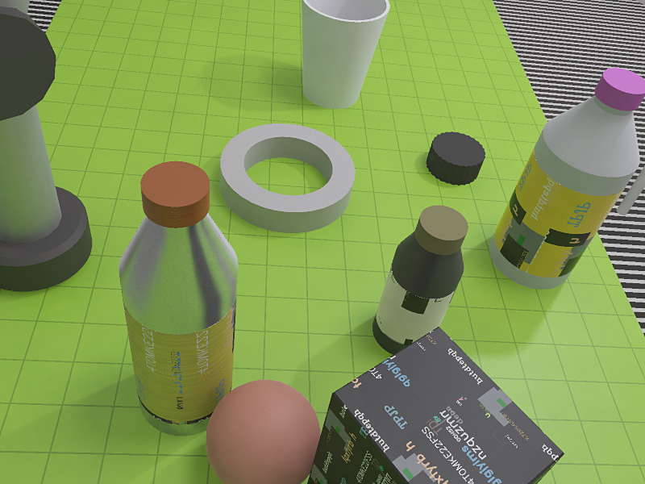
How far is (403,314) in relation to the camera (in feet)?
1.392

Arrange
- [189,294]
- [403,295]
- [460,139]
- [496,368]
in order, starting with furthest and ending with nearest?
[460,139] → [496,368] → [403,295] → [189,294]

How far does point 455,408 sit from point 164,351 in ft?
0.483

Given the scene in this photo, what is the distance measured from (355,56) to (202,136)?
0.530 ft

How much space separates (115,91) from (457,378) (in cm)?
47.0

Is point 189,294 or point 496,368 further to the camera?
point 496,368

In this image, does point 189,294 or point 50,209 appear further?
point 50,209

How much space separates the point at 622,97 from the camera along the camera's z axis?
0.410 m

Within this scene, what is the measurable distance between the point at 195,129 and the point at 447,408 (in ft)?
1.322

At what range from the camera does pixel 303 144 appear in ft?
1.889

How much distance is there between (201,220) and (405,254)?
0.155 meters

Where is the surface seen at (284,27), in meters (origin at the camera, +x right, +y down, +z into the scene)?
(-0.045, -0.251, 0.751)

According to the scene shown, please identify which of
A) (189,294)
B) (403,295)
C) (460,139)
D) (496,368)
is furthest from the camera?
(460,139)

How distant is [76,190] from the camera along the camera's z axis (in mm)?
526

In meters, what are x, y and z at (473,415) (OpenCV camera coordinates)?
(0.067, 0.077, 0.283)

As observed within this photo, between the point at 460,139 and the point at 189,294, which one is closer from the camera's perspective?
the point at 189,294

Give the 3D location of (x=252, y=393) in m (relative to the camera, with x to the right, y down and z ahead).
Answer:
(-0.038, 0.083, 0.353)

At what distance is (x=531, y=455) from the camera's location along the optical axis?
0.274 m

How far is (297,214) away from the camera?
0.511 meters

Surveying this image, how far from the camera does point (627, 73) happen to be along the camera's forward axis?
1.390 feet

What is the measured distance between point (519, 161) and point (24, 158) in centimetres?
44.6

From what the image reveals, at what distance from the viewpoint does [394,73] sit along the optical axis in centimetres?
71.3

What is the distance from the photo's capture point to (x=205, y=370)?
350mm
